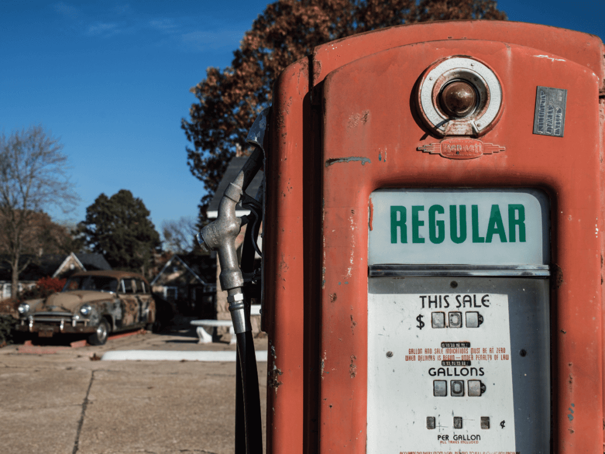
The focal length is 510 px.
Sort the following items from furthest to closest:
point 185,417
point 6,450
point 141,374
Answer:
point 141,374 → point 185,417 → point 6,450

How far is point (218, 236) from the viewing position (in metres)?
1.76

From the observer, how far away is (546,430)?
5.11 ft

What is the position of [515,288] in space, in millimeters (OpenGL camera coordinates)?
(662, -190, -1596)

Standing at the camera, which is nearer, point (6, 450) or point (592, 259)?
point (592, 259)

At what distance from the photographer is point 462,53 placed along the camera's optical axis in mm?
1559

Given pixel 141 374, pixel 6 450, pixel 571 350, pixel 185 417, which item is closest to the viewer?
pixel 571 350

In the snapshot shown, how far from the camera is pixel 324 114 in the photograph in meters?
1.58

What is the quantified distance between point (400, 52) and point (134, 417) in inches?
165

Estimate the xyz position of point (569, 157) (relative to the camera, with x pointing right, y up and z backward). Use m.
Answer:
(0.80, 0.21, -1.54)

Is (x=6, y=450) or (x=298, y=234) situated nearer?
(x=298, y=234)

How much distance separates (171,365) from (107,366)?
0.86 meters

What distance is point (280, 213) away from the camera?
1609 mm

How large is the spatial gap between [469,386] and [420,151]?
74cm

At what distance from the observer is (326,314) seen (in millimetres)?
1541

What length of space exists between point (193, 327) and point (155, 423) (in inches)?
393

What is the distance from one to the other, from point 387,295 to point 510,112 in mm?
669

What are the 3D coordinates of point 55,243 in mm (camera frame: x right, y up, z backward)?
(-12974, -855, -26984)

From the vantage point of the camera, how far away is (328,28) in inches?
630

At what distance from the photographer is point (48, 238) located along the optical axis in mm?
25656

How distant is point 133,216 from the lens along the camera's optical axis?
37.8 metres

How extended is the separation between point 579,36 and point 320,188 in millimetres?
945
